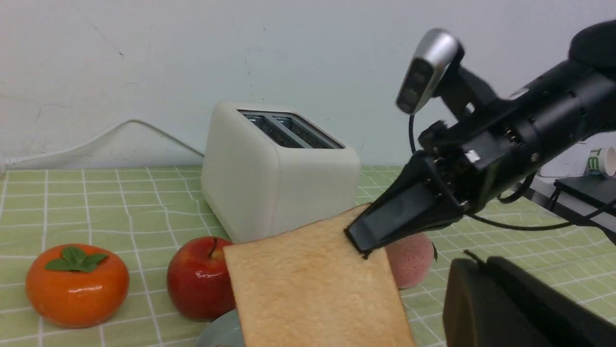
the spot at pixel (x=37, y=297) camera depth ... 368 mm.
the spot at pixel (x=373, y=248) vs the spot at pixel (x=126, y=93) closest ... The spot at pixel (x=373, y=248).
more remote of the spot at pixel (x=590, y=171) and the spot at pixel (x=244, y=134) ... The spot at pixel (x=590, y=171).
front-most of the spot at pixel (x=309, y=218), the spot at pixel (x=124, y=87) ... The spot at pixel (x=309, y=218).
